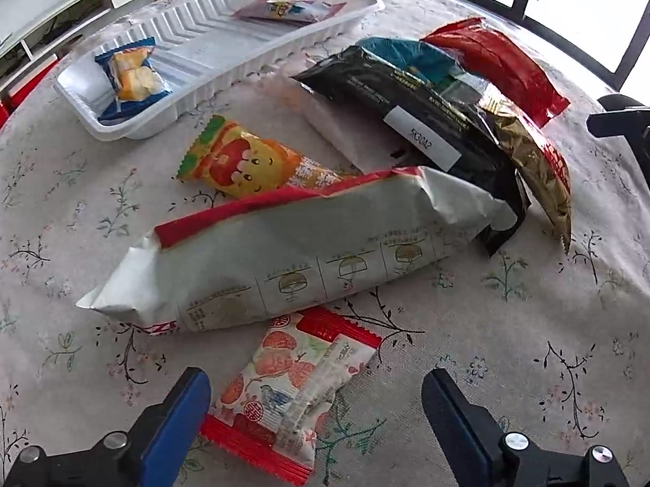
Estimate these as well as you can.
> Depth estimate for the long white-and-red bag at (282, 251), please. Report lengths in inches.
5.2 in or so.
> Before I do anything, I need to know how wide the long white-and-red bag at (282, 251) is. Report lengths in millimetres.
51 mm
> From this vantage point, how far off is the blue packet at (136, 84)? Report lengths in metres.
It's roughly 0.184 m from the lens.
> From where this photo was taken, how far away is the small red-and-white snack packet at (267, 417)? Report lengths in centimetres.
That's 12.1 cm.
